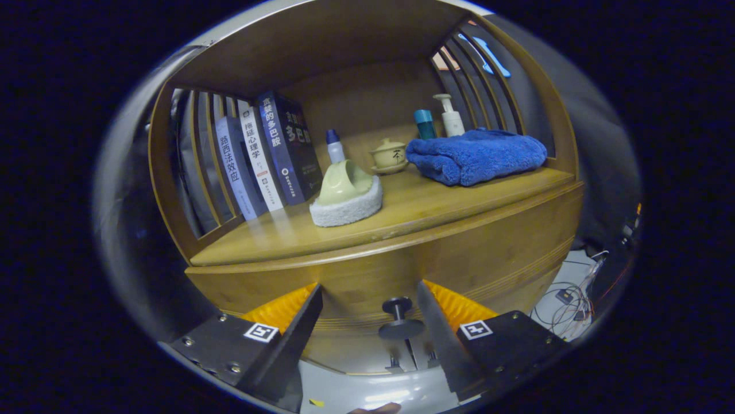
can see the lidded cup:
yes
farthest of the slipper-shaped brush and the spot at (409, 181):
the spot at (409, 181)
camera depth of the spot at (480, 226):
12 cm
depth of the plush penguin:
not in frame
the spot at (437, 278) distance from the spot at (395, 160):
28 cm
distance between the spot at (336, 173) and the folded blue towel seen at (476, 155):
15 cm
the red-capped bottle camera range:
no red-capped bottle in view
